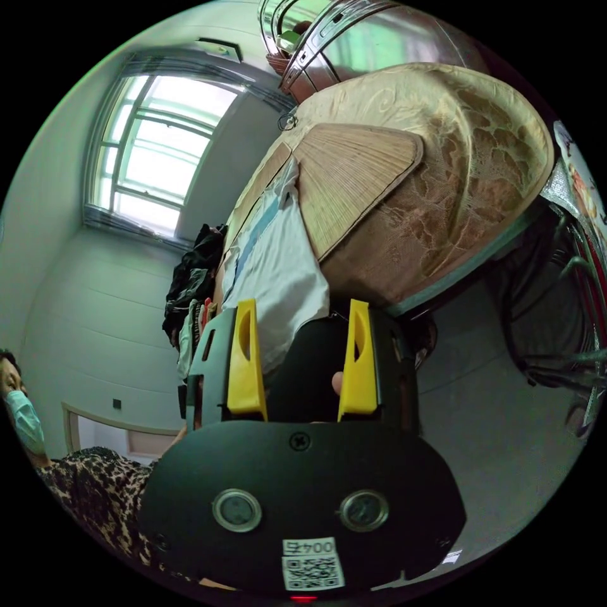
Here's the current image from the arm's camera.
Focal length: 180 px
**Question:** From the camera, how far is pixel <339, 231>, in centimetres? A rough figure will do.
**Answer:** approximately 25 cm

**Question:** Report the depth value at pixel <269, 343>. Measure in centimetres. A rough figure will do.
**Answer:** approximately 39 cm

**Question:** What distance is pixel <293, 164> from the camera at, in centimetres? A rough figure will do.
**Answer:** approximately 50 cm

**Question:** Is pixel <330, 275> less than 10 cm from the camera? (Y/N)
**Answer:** N

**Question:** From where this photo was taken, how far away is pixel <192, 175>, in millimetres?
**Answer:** approximately 1764 mm

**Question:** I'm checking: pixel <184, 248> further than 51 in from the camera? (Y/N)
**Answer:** Y

